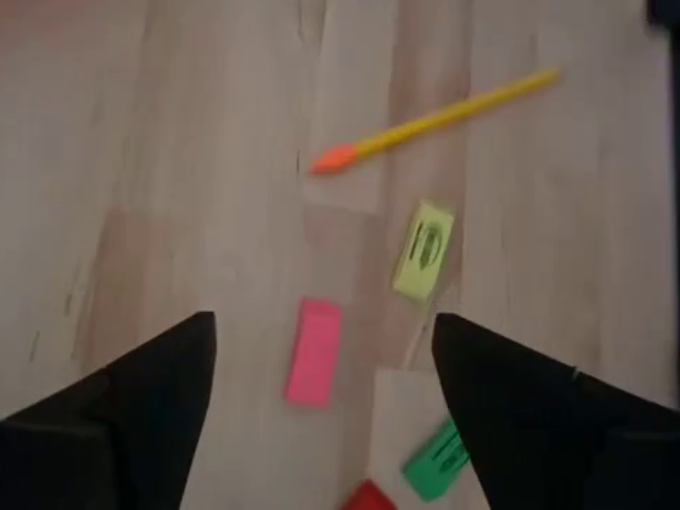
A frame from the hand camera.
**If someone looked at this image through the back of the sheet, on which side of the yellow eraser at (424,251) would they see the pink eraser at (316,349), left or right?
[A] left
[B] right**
B

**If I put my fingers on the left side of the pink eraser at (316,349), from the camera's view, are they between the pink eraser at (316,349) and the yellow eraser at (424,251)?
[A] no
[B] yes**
A

